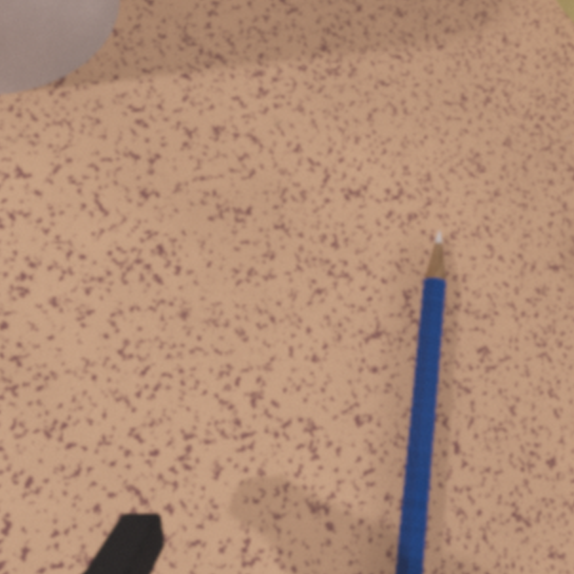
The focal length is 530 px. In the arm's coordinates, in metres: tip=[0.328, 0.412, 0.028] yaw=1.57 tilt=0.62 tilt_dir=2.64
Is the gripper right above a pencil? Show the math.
Pencil: at (419, 449)
Going straight down, the gripper lands at: (325, 503)
Offset right in the image ≈ 0.025 m
Offset up in the image ≈ 0.014 m
Image right, in the arm's axes = (cos(yaw), sin(yaw)) = (cos(1.57), sin(1.57)) = (0.001, 1.000)
Image up, in the arm's axes = (-sin(yaw), cos(yaw)) = (-1.000, 0.001)
Move = offset right · image right + offset up · image up = 0.025 · (0.001, 1.000) + 0.014 · (-1.000, 0.001) = (-0.014, 0.025) m
New position = tip + move = (0.328, 0.412) + (-0.014, 0.025) = (0.314, 0.437) m
Distance to move = √((-0.014)² + 0.025²) = 0.029 m
Lined up (within 0.02 m)? 0.029 ≥ 0.02, so no
